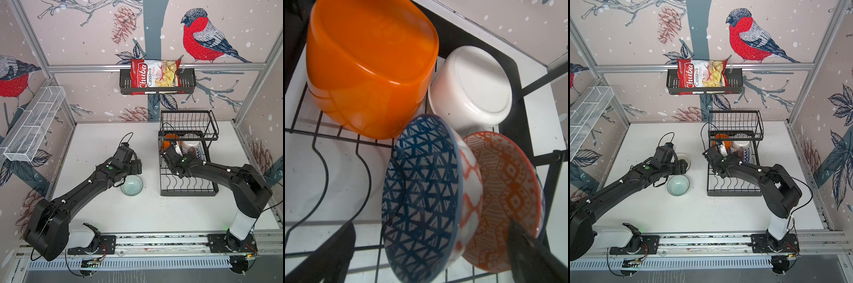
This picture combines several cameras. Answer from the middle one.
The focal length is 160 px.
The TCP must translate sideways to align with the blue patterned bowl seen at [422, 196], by 0.3 inches to the left.
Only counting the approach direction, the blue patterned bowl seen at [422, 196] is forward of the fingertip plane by 2.7 inches.
